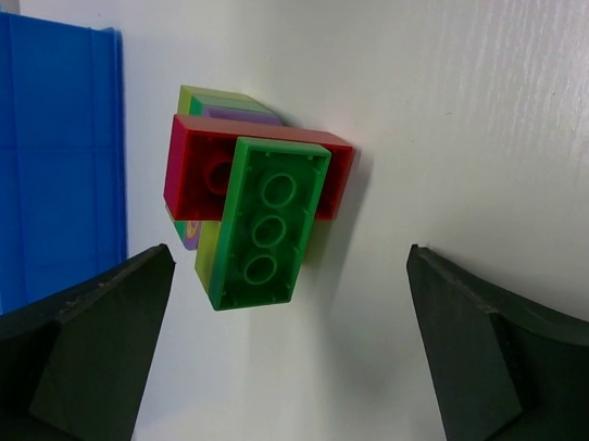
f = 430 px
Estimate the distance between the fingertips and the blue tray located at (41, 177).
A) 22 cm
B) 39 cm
A) 22 cm

